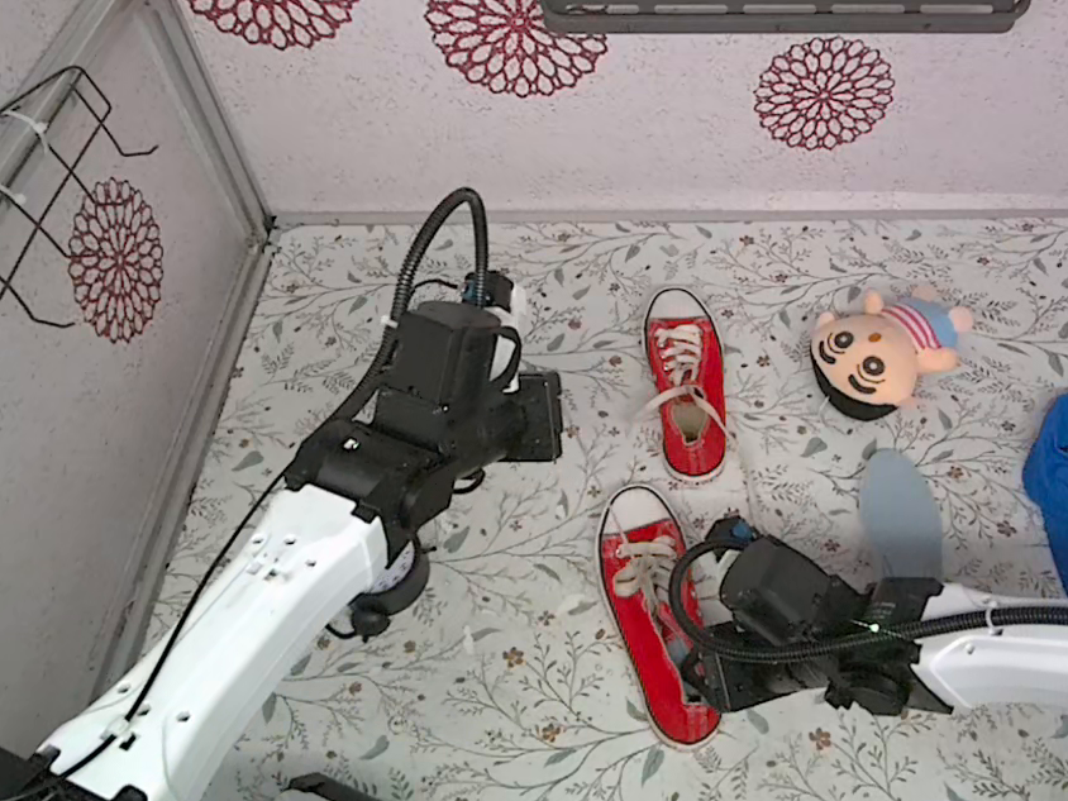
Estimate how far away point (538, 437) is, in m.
0.715
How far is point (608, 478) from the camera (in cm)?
99.6
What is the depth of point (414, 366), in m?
0.601
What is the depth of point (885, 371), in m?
0.982
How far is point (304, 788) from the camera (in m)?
0.662
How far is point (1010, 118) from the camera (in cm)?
118.0
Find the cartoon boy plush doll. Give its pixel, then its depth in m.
(868, 360), 0.990 m
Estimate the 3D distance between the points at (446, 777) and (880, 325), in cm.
60.5
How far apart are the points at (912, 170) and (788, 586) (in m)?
0.739
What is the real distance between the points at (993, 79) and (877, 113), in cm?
14.1
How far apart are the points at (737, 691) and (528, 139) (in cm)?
71.6
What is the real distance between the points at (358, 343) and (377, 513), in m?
0.616
